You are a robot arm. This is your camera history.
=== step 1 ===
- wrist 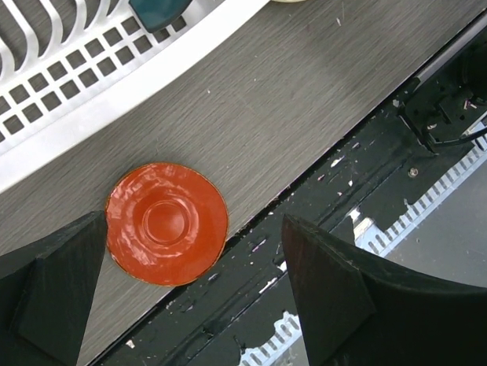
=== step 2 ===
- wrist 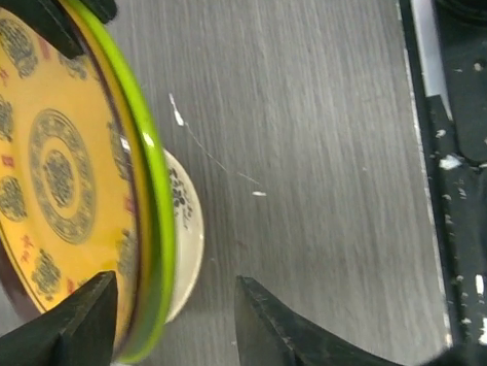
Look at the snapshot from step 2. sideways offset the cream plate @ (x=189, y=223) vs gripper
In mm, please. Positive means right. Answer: +9
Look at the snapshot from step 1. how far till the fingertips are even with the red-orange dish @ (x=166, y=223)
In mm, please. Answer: 96
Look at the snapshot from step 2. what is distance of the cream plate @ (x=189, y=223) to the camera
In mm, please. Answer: 301
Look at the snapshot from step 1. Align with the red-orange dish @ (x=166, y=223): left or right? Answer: left
